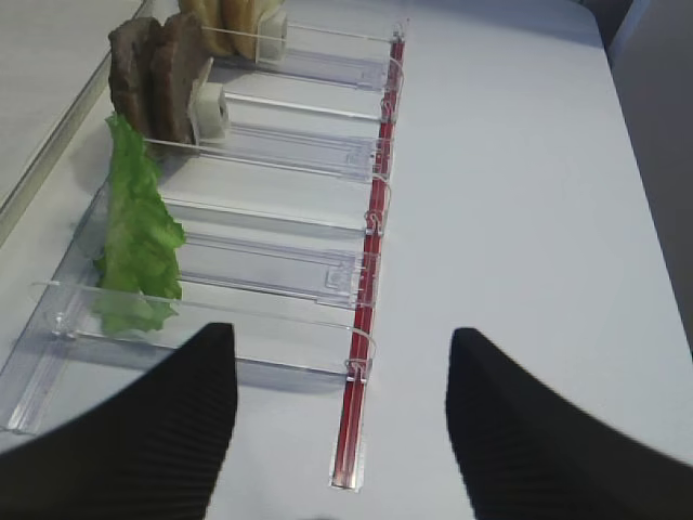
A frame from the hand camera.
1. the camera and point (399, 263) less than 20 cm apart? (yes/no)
no
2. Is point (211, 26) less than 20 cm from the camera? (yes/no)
no
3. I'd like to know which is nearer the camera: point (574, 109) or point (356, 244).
point (356, 244)
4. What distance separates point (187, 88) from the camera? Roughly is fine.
35 cm
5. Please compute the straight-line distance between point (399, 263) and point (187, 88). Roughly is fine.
18 cm
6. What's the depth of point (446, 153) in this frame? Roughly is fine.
42 cm
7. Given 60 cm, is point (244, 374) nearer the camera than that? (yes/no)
yes
